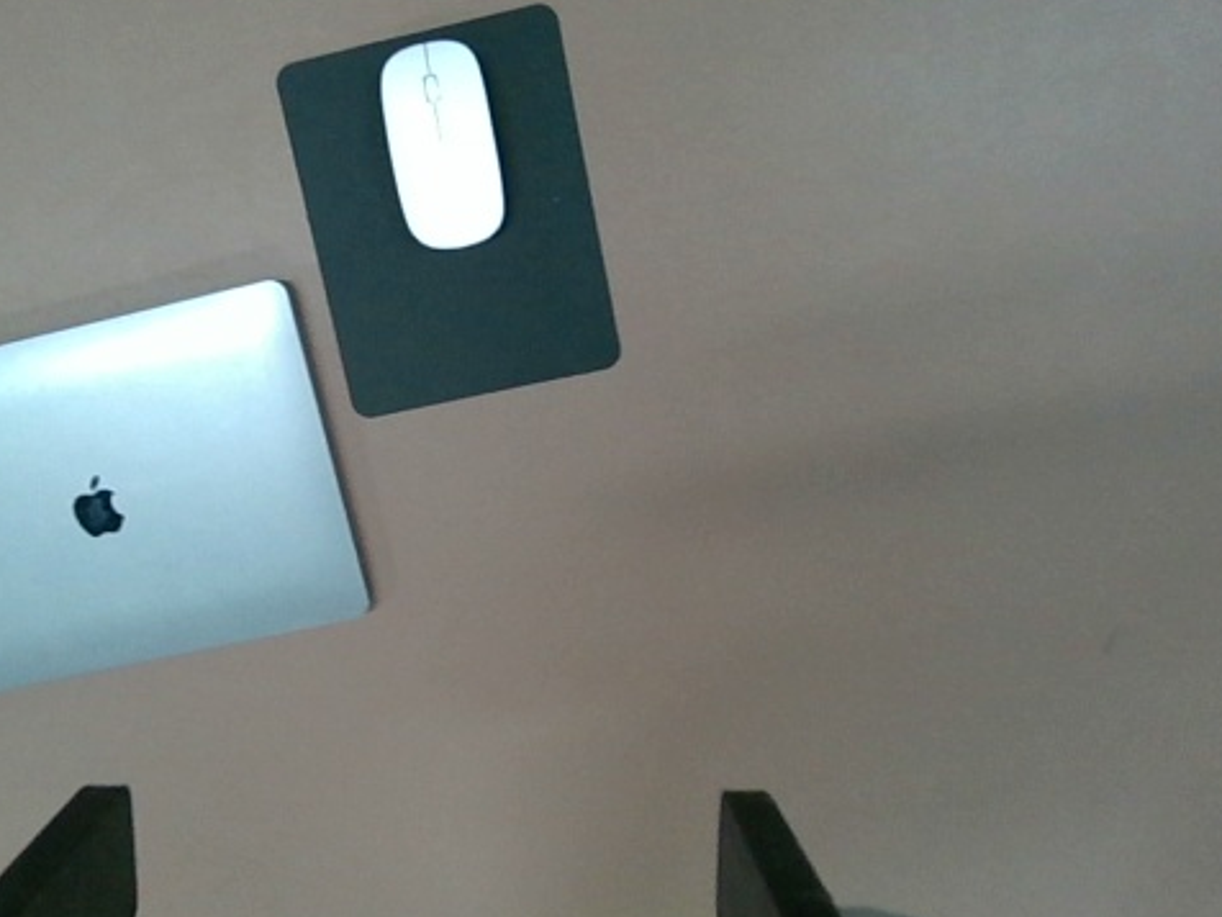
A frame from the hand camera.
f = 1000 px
Question: To grab the silver laptop from the side while staying clear of the white mouse, approach from its left or right side, camera's view?
Answer: left

Question: If this photo were flipped left to right, which half would the silver laptop appear in, left or right?
Answer: right

Question: If the white mouse and the silver laptop were each laid flat in a case, which would need the longer case, the white mouse or the silver laptop?
Answer: the silver laptop

Question: If a gripper can open just wide enough to grasp the white mouse, can it open wide enough to grasp the silver laptop?
Answer: no

Question: If you rotated this photo by 180 degrees, would the white mouse be the lower of the two, compared with the silver laptop?
Answer: yes

Question: If fog creeps into the image from the bottom edge, which of the white mouse or the silver laptop is swallowed first?
Answer: the silver laptop

